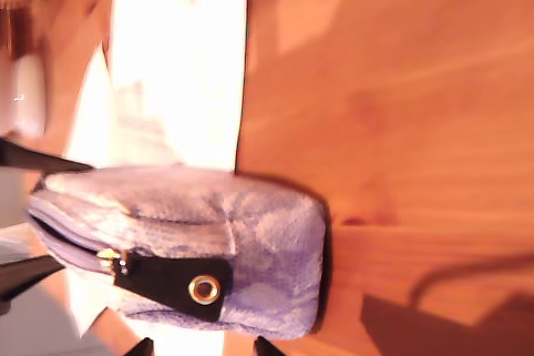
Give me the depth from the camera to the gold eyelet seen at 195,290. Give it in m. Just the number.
0.162

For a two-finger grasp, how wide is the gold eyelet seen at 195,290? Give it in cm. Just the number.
1.0

